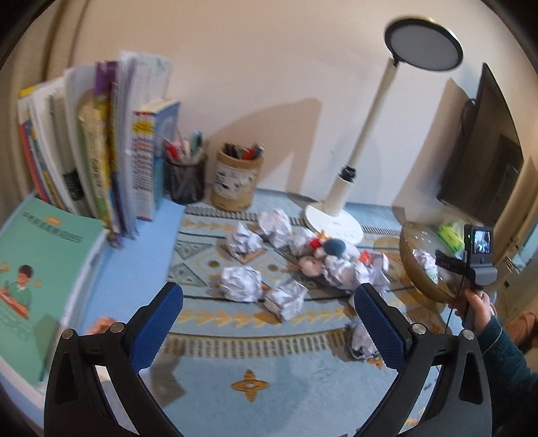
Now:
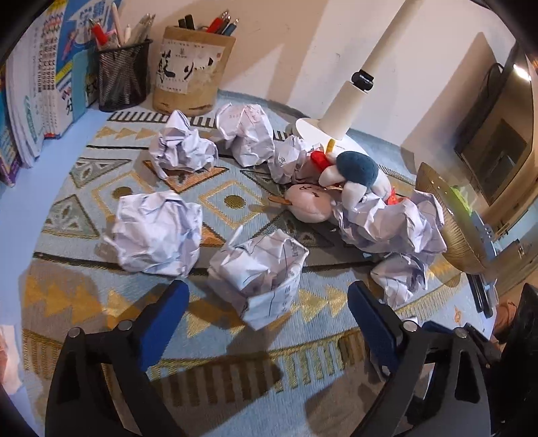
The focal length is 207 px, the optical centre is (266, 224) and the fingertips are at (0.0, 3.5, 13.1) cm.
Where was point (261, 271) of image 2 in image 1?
[287, 297]
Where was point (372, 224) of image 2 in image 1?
[340, 275]
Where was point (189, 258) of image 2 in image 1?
[257, 294]
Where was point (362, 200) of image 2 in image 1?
[336, 263]
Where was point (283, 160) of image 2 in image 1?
[297, 244]
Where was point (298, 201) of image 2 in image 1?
[305, 266]
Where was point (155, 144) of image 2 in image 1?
[231, 239]
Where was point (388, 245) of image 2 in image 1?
[351, 285]
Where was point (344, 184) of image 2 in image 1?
[325, 256]
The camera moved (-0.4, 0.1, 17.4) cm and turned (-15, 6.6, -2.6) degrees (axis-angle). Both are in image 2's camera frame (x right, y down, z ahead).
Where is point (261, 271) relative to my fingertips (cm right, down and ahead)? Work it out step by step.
Match in image 1: (287, 297)
Lens distortion: too large to triangulate
Depth ≈ 10.3 cm
Right of the camera = (x - centre x) × depth / focal length = (261 - 266) × 10.3 / 207 = -0.2 cm
Down from the camera = (y - centre y) × depth / focal length = (271 - 224) × 10.3 / 207 = 2.3 cm
Offset = (right, down, depth) - fingertips = (-0.2, 2.3, 10.3) - (0.0, 3.5, 13.1) = (-0.2, -1.2, -2.8) cm
Would closing now pinch that exact spot? maybe
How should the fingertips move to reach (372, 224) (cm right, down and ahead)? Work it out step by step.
Match in image 1: (340, 275)
Lens distortion: small
Without the rotation = (340, 275) rotated by (15, -6.6, 2.6) degrees = (311, 222)
Parallax in x = 311 - 372 = -61 px
Pixels from centre = 311 - 266 = 45 px
Depth = (focal length × move right - pixels from centre × move ahead) / parallax = (207 × (-0.4) - 45 × 17.4) / (-61) = (-82.8 - 783) / (-61) = -865.8 / (-61) = 14.2 cm
Right of the camera ≈ 8.0 cm
Down from the camera ≈ 0.0 cm
Offset = (right, down, depth) - fingertips = (8.0, 0.0, 14.2) - (0.0, 3.5, 13.1) = (8.0, -3.5, 1.1) cm
Would closing now pinch that exact spot? no
